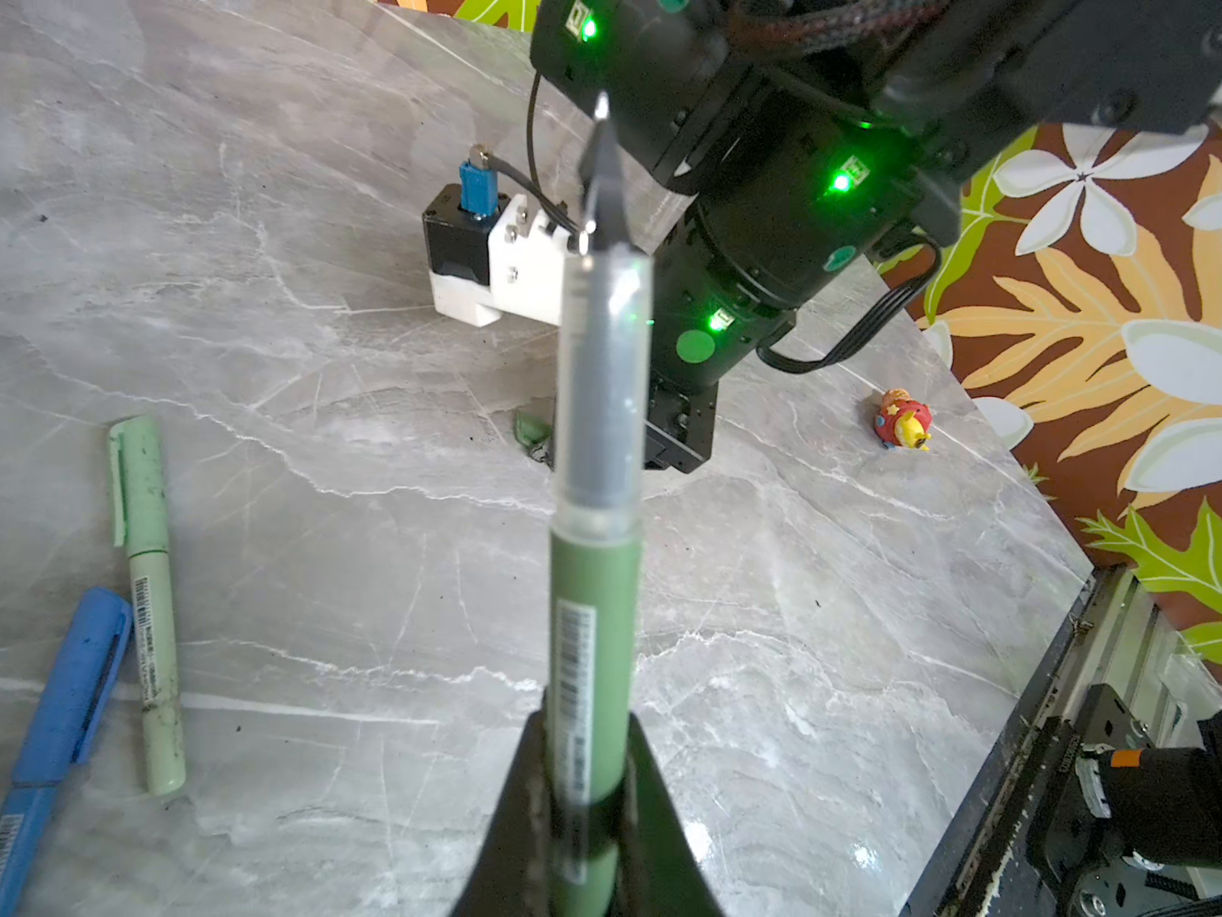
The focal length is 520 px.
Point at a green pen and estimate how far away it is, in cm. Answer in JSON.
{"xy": [136, 466], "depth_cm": 20.8}
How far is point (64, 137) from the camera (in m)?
0.269
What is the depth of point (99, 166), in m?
0.270
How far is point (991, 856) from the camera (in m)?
0.316
